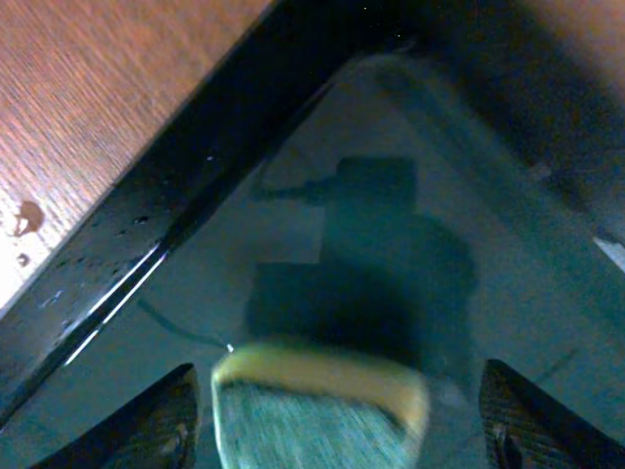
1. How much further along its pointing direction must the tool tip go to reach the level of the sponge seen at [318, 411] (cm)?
1.2 cm.
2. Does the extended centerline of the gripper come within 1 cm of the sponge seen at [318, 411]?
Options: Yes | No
No
